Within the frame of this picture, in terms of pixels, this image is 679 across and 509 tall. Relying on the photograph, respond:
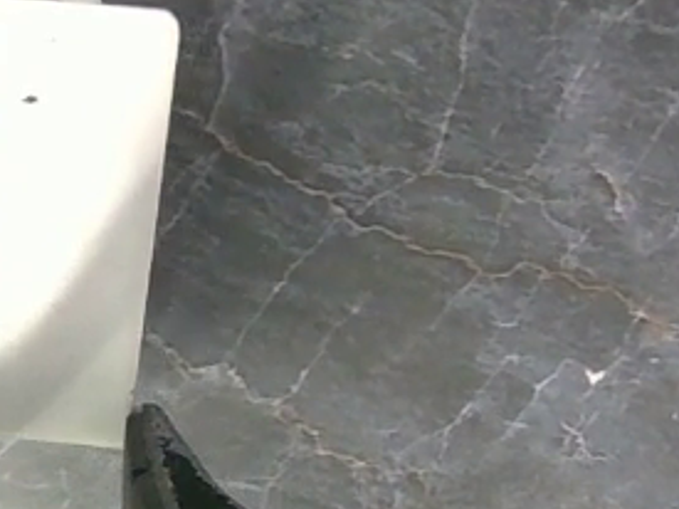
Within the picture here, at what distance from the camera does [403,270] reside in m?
0.158

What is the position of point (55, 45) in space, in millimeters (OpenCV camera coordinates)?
(-32, -24, 118)

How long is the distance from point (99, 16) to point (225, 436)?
0.074 metres

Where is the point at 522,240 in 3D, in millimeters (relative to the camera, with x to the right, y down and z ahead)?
(24, -2, 159)

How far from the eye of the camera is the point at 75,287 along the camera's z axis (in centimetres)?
13.2

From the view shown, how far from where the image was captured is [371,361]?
0.164m

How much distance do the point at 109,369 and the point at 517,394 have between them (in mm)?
64

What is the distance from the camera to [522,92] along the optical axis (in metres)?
0.149

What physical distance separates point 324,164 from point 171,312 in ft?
0.101

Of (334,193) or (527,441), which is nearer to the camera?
(334,193)

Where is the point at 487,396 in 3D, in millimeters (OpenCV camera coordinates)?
(21, 21, 170)

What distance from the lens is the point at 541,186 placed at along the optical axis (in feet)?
0.511

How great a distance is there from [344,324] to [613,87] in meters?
0.047

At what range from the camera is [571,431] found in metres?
0.175

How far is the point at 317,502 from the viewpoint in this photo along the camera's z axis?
17.5 centimetres

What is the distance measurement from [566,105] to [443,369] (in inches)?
1.65

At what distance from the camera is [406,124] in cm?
14.9

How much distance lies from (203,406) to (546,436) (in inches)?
2.06

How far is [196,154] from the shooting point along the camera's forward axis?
14.6 centimetres
